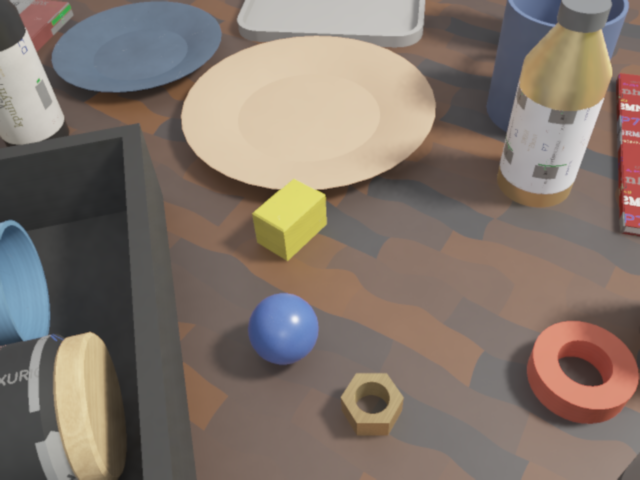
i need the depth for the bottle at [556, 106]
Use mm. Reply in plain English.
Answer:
The camera is 417 millimetres from the bottle at [556, 106].
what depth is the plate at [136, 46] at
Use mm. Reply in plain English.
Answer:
The camera is 664 millimetres from the plate at [136, 46].
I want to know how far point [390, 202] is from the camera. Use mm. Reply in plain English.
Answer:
Depth: 497 millimetres.
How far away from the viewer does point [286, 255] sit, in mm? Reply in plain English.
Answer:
454 millimetres from the camera.
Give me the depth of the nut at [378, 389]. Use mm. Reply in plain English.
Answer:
The camera is 377 millimetres from the nut at [378, 389].
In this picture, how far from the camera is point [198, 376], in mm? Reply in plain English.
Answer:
I'd estimate 399 millimetres.
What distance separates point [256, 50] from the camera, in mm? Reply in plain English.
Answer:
I'd say 626 millimetres.
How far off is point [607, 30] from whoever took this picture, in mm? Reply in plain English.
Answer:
About 464 millimetres.
